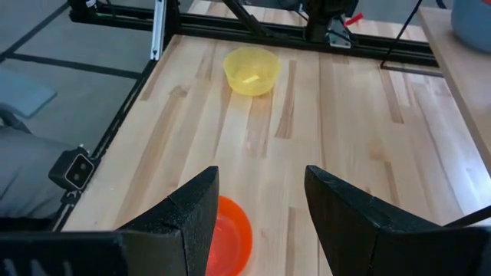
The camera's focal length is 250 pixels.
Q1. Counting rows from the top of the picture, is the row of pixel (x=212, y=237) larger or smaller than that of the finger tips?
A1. Larger.

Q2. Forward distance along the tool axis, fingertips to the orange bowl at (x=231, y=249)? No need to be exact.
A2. Approx. 17 centimetres.

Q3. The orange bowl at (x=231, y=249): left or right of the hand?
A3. Left.

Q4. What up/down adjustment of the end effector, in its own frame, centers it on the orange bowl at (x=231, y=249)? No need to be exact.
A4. 21 centimetres down.

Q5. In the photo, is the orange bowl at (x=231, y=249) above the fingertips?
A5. No.

